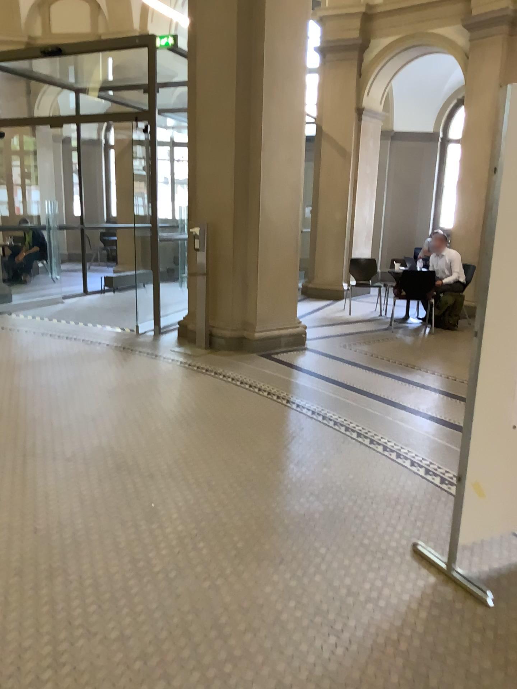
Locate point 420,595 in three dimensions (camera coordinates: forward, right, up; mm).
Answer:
(2289, 642, -1010)

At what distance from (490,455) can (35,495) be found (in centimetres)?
224

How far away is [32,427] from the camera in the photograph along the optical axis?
3879mm

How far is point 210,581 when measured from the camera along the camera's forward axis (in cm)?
234

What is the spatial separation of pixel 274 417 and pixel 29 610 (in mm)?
2365

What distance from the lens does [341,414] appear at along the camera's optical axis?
4.33 metres

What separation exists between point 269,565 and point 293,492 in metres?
0.68

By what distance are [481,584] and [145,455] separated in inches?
78.8

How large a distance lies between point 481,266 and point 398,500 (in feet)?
4.60

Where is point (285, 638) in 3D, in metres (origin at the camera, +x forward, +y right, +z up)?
(2.04, 0.09, -1.05)

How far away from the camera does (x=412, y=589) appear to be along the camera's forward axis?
7.60ft

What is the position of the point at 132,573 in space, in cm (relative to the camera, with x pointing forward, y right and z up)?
(237, -53, -96)

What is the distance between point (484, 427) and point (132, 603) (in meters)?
1.54

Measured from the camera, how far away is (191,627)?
208 cm

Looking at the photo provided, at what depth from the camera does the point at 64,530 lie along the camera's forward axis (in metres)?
2.67

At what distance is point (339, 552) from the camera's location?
2562 millimetres

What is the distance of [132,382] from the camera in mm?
4906

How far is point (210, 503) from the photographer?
2961 mm
